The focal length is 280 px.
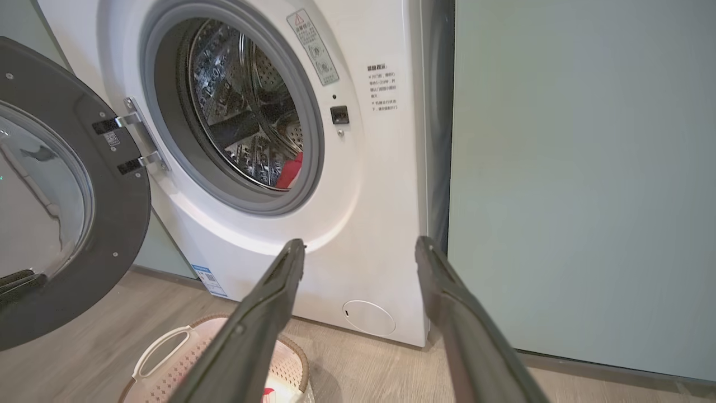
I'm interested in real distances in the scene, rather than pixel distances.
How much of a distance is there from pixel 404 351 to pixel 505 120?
490mm

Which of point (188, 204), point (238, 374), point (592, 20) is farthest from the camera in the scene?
point (188, 204)

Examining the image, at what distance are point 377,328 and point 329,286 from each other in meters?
0.133

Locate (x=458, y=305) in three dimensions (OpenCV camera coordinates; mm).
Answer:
(27, 27, 71)

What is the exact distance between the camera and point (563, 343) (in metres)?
0.412

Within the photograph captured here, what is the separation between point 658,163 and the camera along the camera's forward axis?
24.8cm

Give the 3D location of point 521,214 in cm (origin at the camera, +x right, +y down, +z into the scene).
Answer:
(19.8, 1.4, 32.3)

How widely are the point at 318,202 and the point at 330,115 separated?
0.490 feet

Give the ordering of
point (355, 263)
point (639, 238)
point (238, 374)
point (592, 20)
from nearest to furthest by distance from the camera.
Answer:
point (238, 374)
point (592, 20)
point (639, 238)
point (355, 263)

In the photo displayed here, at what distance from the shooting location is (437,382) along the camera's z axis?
503 mm

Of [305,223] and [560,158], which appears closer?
[560,158]

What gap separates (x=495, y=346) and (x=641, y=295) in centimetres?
43.4

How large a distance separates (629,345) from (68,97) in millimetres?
914

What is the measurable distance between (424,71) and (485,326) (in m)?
0.274

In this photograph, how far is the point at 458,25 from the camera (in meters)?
0.245

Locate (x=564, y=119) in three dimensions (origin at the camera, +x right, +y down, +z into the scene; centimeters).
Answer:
(20.2, -8.1, 25.7)

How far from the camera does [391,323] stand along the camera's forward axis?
52.5cm

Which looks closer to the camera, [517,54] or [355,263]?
[517,54]

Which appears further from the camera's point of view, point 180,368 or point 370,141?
point 180,368

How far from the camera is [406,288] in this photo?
455 mm

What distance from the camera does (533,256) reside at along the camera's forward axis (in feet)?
1.141

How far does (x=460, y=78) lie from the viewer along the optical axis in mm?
268

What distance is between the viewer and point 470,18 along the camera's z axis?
240 millimetres
